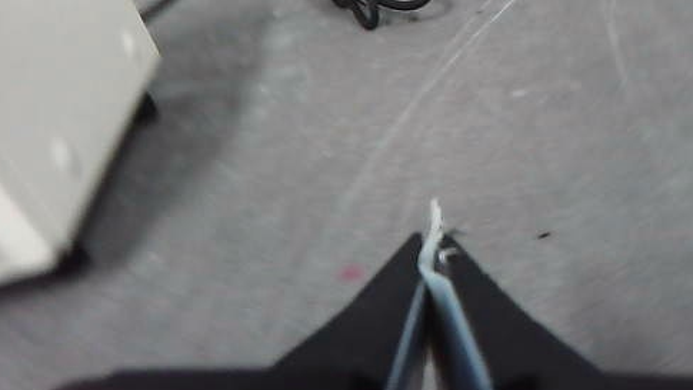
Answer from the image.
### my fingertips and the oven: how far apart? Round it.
approx. 11 in

